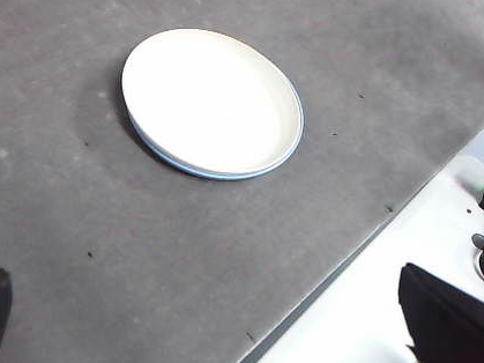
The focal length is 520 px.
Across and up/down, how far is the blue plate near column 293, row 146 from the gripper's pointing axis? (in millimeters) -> It's 91 millimeters right and 116 millimeters down.
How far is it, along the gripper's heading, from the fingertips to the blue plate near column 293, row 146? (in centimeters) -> Looks like 42.0 centimeters.
